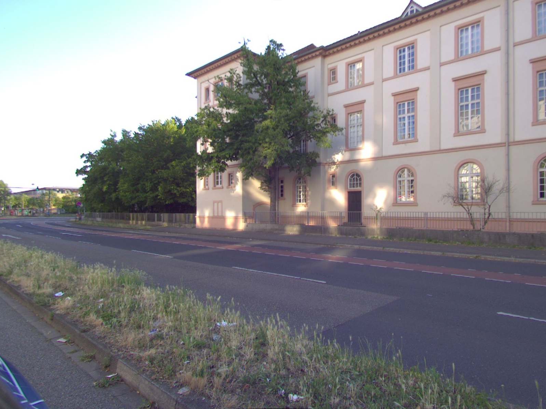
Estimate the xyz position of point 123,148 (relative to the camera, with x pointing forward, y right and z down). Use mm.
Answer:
(36250, -15833, -5747)

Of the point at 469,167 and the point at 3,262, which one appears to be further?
the point at 469,167

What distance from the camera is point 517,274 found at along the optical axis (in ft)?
26.6

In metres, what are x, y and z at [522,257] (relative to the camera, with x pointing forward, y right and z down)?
(10.97, 8.14, 1.70)

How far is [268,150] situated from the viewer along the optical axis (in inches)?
745

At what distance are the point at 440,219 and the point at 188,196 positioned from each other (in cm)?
2306

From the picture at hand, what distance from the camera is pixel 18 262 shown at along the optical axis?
326 inches

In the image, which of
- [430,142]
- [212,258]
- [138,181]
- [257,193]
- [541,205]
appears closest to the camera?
[212,258]

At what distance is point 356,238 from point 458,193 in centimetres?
632

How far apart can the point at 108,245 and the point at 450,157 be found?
18.1 m

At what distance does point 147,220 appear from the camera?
1435 inches

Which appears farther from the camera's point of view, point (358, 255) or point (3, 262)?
point (358, 255)

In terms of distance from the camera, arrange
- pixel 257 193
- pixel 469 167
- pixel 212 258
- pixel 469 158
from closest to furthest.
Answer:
pixel 212 258
pixel 469 158
pixel 469 167
pixel 257 193

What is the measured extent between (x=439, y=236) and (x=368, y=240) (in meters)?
3.19

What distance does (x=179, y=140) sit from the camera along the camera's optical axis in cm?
3514

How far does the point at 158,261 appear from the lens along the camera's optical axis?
10273 mm

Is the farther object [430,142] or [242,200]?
[242,200]

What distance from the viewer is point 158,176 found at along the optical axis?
3304 cm

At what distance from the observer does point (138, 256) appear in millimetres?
11554

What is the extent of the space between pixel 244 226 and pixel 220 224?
9.33ft

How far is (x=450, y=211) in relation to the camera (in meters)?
18.9

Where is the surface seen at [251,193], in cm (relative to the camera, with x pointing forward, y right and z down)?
(2542, -162, -78)

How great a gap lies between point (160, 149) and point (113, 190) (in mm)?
8323
